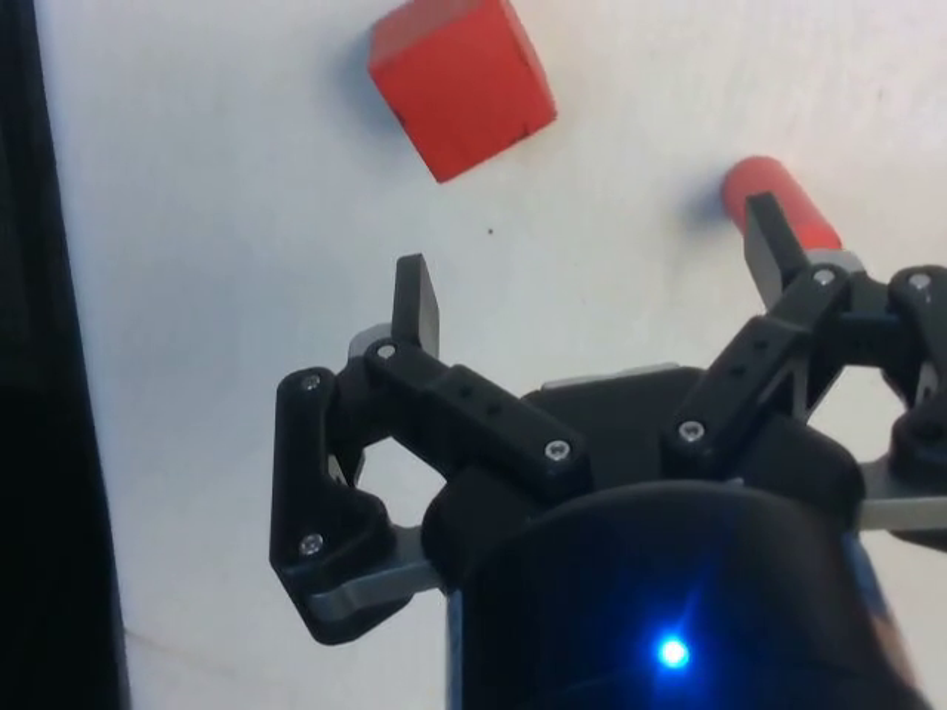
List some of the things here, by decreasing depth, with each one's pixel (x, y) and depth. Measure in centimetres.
red cylinder: [750, 176]; 36.8 cm
red cube: [465, 80]; 29.8 cm

